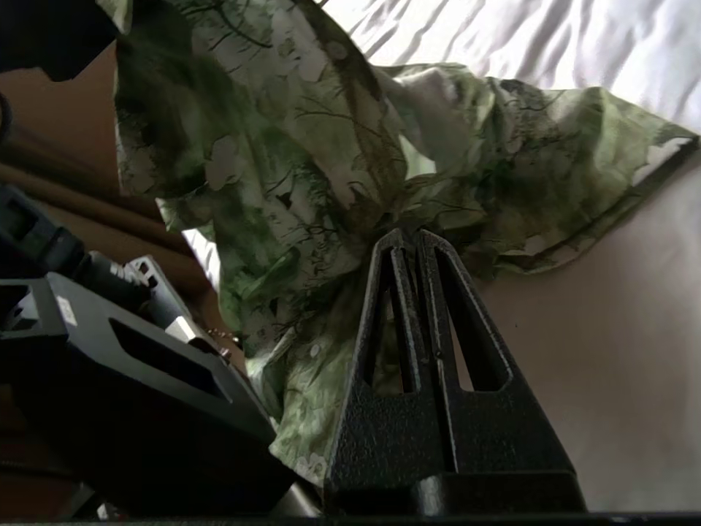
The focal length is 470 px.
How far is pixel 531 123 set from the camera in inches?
15.40

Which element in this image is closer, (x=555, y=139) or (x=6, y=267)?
(x=555, y=139)

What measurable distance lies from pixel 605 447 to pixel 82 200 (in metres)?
1.629

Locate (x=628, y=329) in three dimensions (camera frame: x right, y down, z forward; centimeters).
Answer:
(18.8, 4.5, 30.6)

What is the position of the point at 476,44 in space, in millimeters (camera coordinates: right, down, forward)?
(135, -234, 495)

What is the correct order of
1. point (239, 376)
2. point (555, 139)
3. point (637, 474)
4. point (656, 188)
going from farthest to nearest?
point (239, 376) > point (555, 139) > point (656, 188) > point (637, 474)

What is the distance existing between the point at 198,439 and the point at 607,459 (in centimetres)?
32.0

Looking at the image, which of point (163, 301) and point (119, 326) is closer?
point (119, 326)

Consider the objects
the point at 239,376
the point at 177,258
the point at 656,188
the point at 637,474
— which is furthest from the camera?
the point at 177,258

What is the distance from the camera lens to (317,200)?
38.2cm

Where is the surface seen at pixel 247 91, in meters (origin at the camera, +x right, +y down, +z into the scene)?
(-0.068, -0.114, 0.317)

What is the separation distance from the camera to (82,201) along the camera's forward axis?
5.028ft

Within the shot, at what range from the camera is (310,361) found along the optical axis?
17.91 inches

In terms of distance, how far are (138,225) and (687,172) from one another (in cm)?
159.8

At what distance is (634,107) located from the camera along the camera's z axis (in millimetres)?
352

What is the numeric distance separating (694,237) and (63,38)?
1.441 feet

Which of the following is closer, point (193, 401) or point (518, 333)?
point (518, 333)

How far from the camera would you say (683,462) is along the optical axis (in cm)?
26.4

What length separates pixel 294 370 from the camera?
461 millimetres

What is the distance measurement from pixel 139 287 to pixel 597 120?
652 millimetres

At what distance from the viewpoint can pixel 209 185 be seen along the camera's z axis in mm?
402

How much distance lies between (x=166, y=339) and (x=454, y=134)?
0.357 meters

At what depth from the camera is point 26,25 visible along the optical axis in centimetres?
31.7
